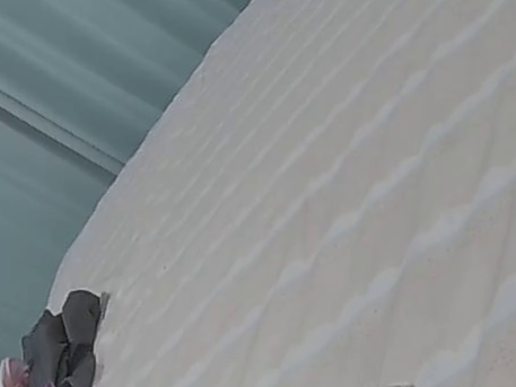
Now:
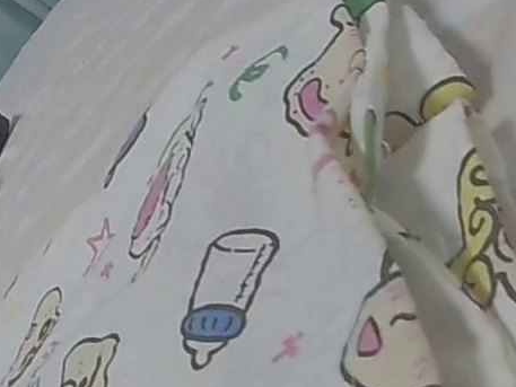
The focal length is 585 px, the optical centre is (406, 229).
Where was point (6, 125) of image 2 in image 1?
[98, 305]
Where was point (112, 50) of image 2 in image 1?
[190, 268]
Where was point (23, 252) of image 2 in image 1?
out of view
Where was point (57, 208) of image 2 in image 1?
out of view
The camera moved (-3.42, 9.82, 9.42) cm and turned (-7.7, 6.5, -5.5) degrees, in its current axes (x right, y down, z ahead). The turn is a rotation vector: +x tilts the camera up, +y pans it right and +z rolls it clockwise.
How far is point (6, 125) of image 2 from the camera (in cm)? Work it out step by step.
Match in image 1: (98, 305)
Lens distortion: too large to triangulate
Depth by eye ≈ 71.4 cm
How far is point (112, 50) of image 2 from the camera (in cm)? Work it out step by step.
Match in image 1: (190, 268)
Lens distortion: too large to triangulate
Depth by eye ≈ 48.3 cm
